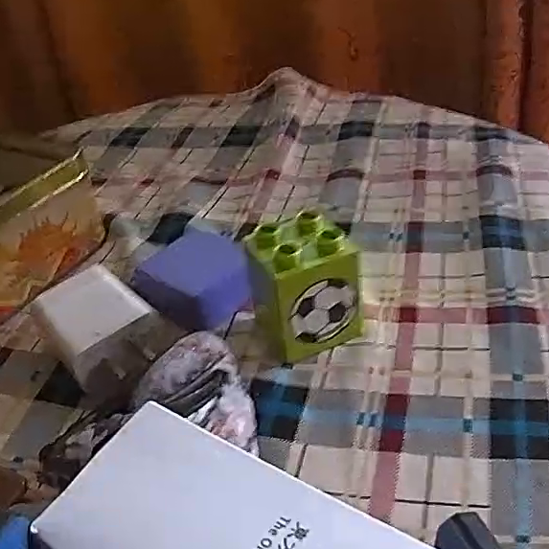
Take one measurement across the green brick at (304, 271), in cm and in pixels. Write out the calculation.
True span ≈ 5.0 cm
Edge pixels: (295, 216), (318, 352)
Span in the image = √((318 − 295)² + (352 − 216)²) = 138 px
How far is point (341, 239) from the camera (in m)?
0.19
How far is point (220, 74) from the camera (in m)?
0.62
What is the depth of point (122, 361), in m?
0.21
